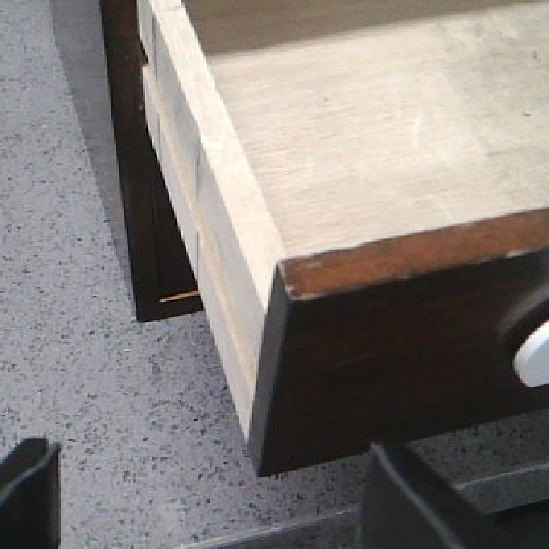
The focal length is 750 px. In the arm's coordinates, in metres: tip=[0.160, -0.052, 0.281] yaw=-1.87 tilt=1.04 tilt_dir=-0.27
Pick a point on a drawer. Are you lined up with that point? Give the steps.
Drawer: at (430, 147)
Where the gripper would land if lowered vertically: below the image
Gap right in the image ≈ 0.074 m
Gap up in the image ≈ 0.156 m
Image right, in the arm's axes = (cos(yaw), sin(yaw)) = (cos(-1.87), sin(-1.87)) = (-0.295, -0.956)
Image up, in the arm's axes = (-sin(yaw), cos(yaw)) = (0.956, -0.295)
Move = gap right · image right + gap up · image up = 0.074 · (-0.295, -0.956) + 0.156 · (0.956, -0.295) = (0.127, -0.117) m
New position = tip + move = (0.160, -0.052) + (0.127, -0.117) = (0.287, -0.169) m
Length of the move = √(0.127² + (-0.117)²) = 0.173 m
Lined up (within 0.02 m)? 0.173 ≥ 0.02, so no
